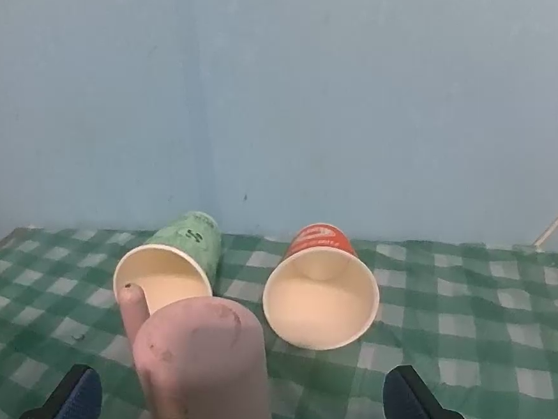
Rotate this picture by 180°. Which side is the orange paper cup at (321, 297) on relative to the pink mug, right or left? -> Left.
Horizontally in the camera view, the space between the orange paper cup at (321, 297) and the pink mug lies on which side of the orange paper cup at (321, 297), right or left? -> Left.
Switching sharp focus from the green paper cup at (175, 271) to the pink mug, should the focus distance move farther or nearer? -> Nearer.
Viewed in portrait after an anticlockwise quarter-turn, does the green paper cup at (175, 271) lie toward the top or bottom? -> Bottom.
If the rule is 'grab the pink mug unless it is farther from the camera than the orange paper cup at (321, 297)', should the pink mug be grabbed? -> Yes.
